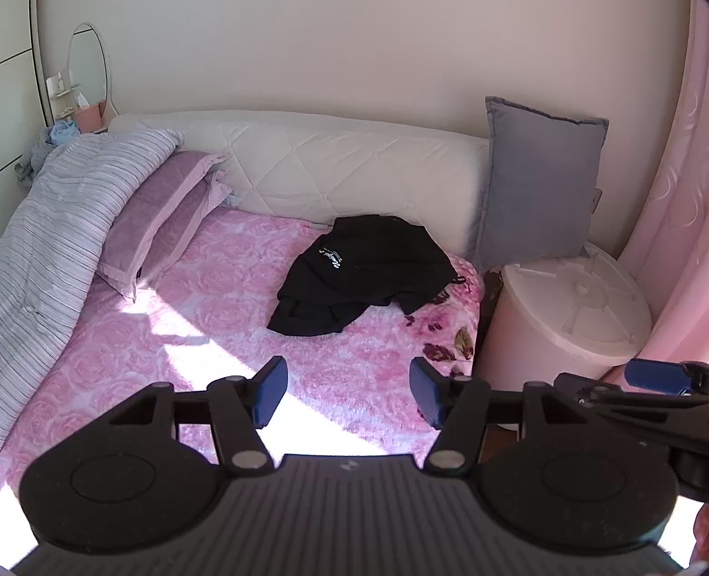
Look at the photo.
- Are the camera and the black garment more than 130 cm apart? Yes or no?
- No
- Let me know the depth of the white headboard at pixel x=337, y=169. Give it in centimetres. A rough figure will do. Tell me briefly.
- Approximately 82 cm.
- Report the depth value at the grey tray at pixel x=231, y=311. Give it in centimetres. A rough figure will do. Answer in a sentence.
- The camera can't see the grey tray from here.
